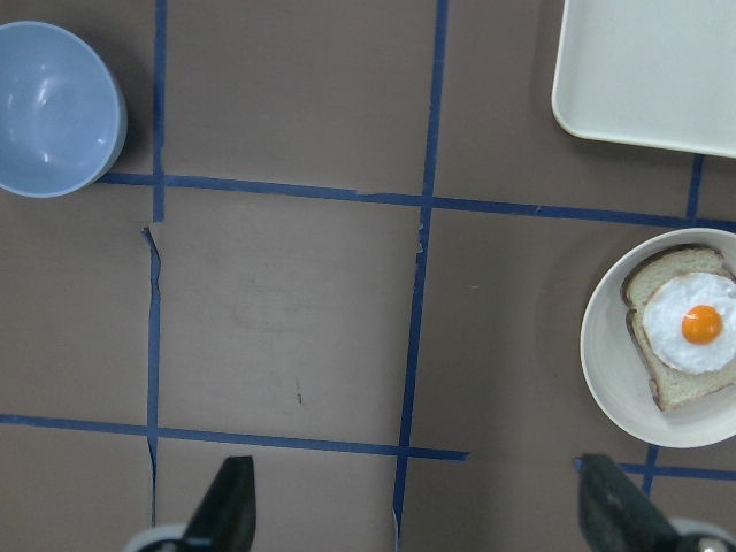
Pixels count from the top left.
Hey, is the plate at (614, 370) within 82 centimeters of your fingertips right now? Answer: yes
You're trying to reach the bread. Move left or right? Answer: right
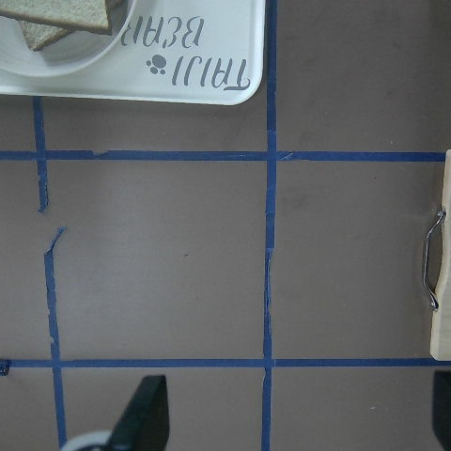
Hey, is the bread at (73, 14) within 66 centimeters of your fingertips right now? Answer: yes
